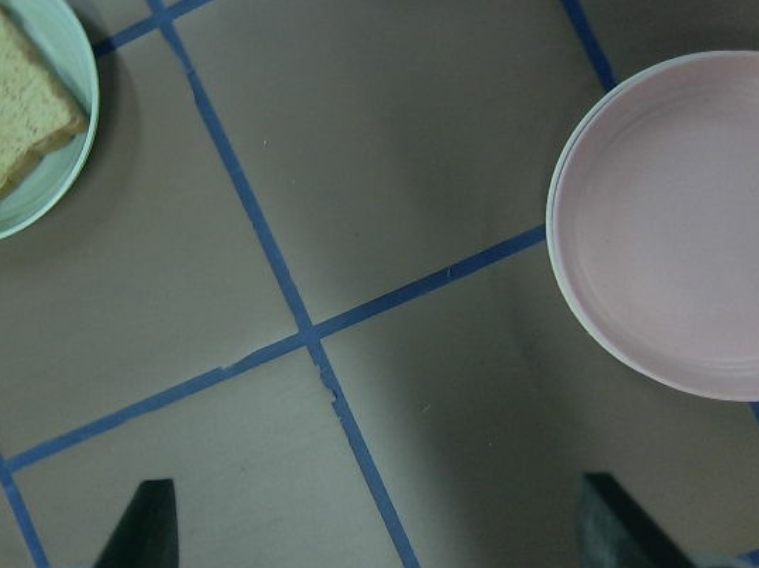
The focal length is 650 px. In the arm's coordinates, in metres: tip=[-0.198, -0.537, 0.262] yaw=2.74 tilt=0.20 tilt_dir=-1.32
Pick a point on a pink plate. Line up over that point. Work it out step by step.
Pink plate: pixel (658, 210)
Spot straight below the gripper: (394, 360)
Offset right in the picture ≈ 0.165 m
Offset up in the picture ≈ 0.092 m
Picture right, in the arm's axes = (cos(yaw), sin(yaw)) = (cos(2.74), sin(2.74)) = (-0.920, 0.391)
Picture up, in the arm's axes = (-sin(yaw), cos(yaw)) = (-0.391, -0.920)
Move = offset right × picture right + offset up × picture up = 0.165 × (-0.920, 0.391) + 0.092 × (-0.391, -0.920) = (-0.188, -0.020) m
New position = tip + move = (-0.198, -0.537) + (-0.188, -0.020) = (-0.386, -0.557) m
Distance to move = √((-0.188)² + (-0.020)²) = 0.189 m
Lined up already (within 0.02 m)? 0.189 ≥ 0.02, so no
